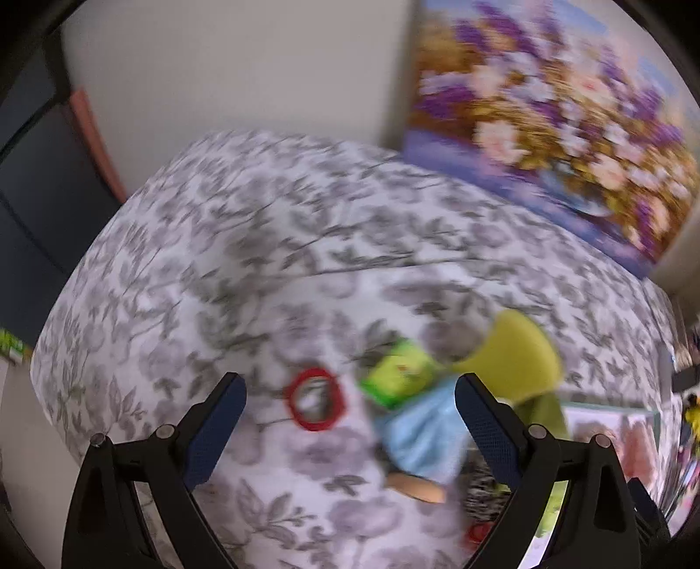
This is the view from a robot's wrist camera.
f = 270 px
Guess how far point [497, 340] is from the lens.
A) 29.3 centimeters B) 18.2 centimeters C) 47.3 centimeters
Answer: B
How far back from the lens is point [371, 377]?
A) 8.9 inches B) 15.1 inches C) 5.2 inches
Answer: A
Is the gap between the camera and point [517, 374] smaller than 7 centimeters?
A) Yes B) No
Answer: B
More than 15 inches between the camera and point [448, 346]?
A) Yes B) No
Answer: B
